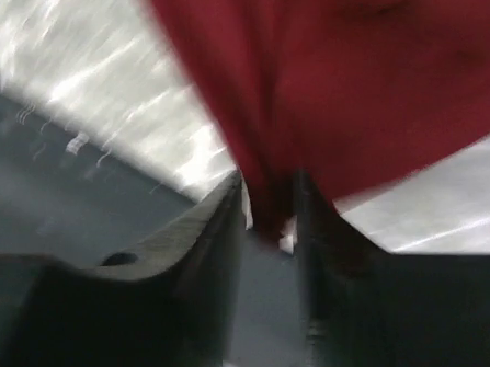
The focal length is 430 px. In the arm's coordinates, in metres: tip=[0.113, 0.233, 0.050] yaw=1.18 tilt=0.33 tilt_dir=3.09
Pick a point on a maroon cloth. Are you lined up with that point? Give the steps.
Maroon cloth: at (364, 19)
Going straight down, the gripper lands at: (280, 128)
Gap right in the image ≈ 0.029 m
Gap up in the image ≈ 0.044 m
Image right, in the arm's axes = (cos(yaw), sin(yaw)) = (cos(1.18), sin(1.18)) = (0.381, 0.925)
Image up, in the arm's axes = (-sin(yaw), cos(yaw)) = (-0.925, 0.381)
Move = gap right × image right + gap up × image up = 0.029 × (0.381, 0.925) + 0.044 × (-0.925, 0.381) = (-0.030, 0.044) m
Goal = tip + move = (0.113, 0.233) + (-0.030, 0.044) = (0.083, 0.277) m
Length of the move = √((-0.030)² + 0.044²) = 0.053 m
Lined up (within 0.02 m)? 0.053 ≥ 0.02, so no
